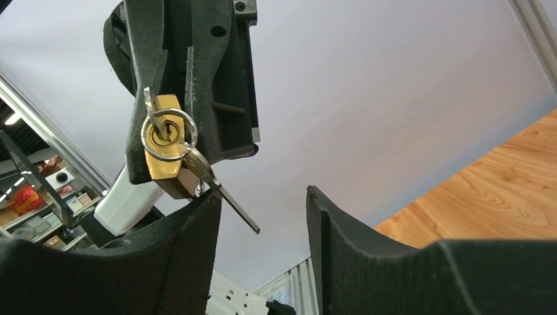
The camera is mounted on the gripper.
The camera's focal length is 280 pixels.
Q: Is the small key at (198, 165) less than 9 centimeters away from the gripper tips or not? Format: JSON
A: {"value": true}
